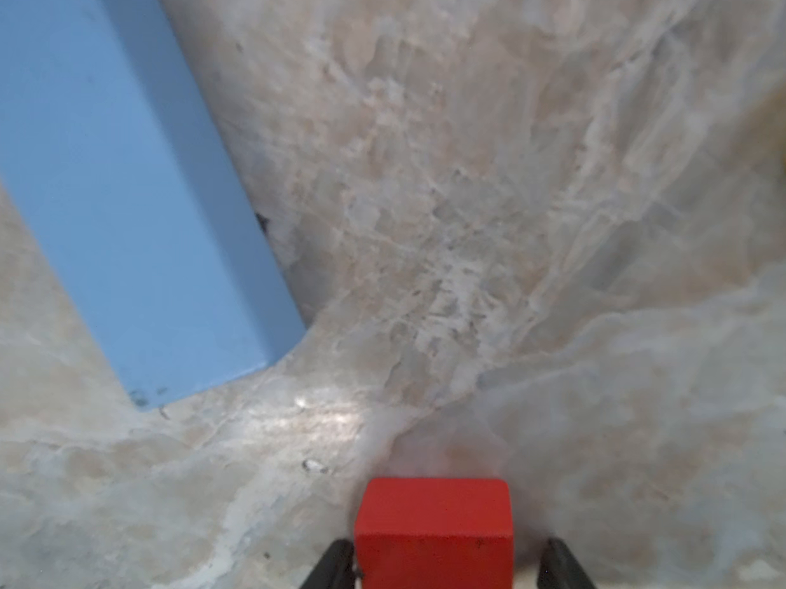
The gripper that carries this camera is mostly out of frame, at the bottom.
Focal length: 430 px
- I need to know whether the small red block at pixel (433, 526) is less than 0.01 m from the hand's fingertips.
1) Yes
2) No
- 2
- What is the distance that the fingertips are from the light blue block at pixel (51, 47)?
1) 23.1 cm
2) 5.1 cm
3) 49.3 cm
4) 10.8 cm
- 4
